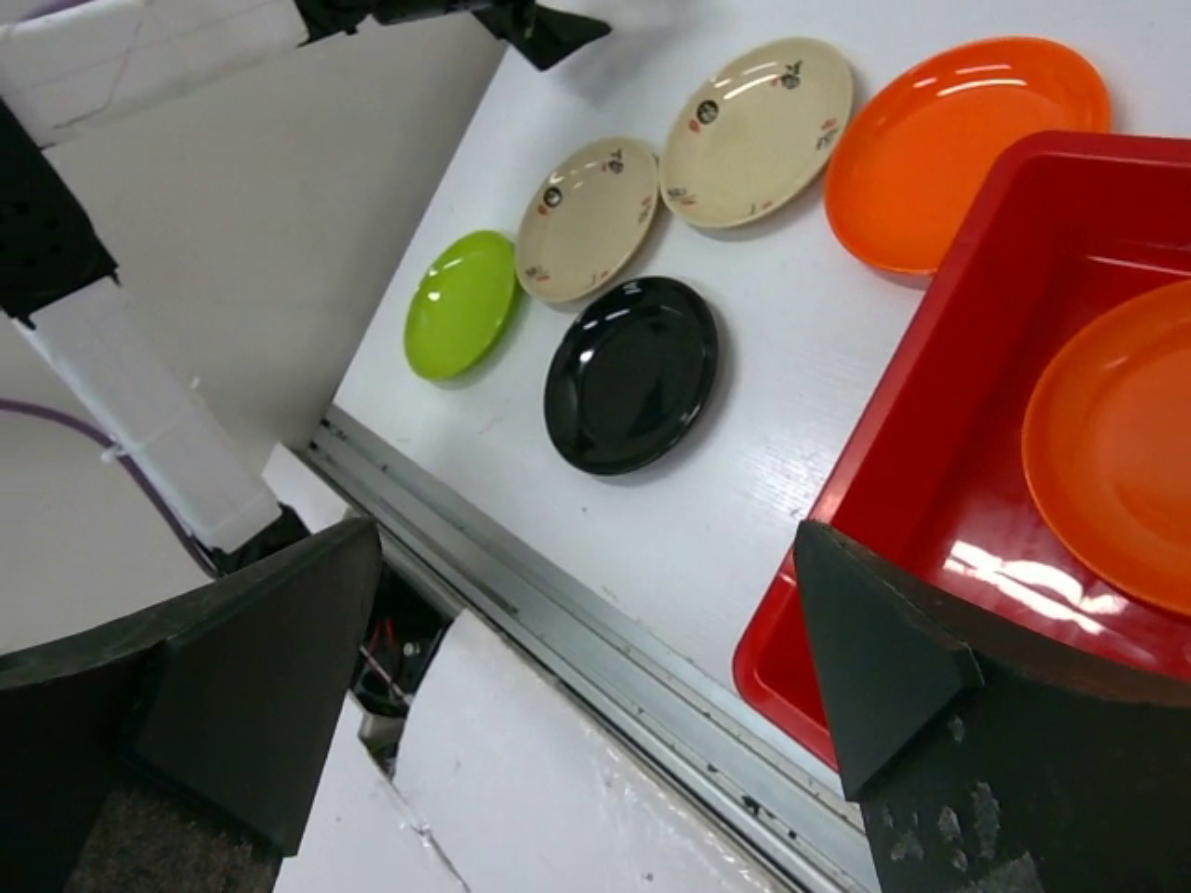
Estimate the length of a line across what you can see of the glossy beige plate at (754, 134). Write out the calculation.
Actual size ≈ 15.2 cm
Edges: (676, 213), (838, 51)
Apparent size = √((838 − 676)² + (213 − 51)²) = 229 px
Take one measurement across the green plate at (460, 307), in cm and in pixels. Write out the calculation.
Actual size ≈ 15.0 cm
Edges: (426, 379), (499, 234)
Apparent size = √((499 − 426)² + (379 − 234)²) = 162 px
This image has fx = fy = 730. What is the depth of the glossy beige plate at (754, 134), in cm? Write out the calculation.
Depth = focal length × actual size ÷ apparent size = 730 × 15.2 ÷ 229 = 48.5 cm
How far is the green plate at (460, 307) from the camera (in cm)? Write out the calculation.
Depth = focal length × actual size ÷ apparent size = 730 × 15.0 ÷ 162 = 67.6 cm
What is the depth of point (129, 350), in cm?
43.9
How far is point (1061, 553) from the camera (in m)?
0.332
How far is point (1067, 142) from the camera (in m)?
0.313
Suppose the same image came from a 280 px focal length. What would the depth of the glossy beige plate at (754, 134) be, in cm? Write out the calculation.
Depth = focal length × actual size ÷ apparent size = 280 × 15.2 ÷ 229 = 18.6 cm
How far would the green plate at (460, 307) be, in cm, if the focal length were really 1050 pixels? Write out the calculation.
Depth = focal length × actual size ÷ apparent size = 1050 × 15.0 ÷ 162 = 97.2 cm
